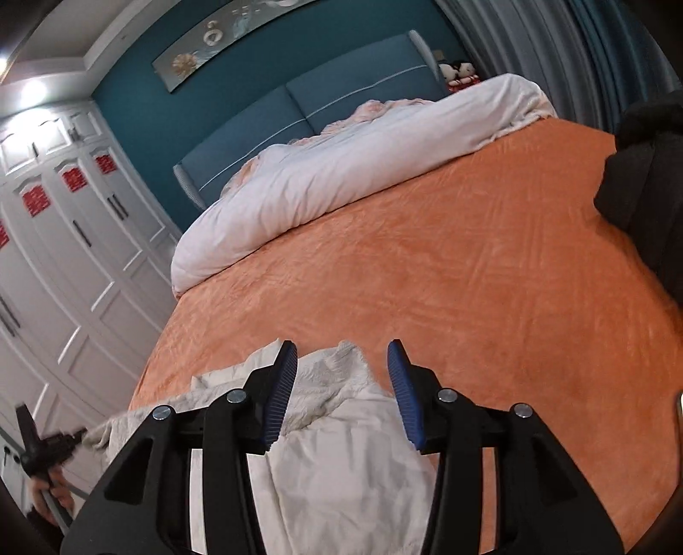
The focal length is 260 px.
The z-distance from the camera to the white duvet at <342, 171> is 0.734 m.
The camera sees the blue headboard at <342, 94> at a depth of 1.335 m.
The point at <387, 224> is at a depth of 0.589 m.
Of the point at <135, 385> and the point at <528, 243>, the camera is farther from the point at <135, 385>.
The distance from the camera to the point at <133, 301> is 1.278 m.
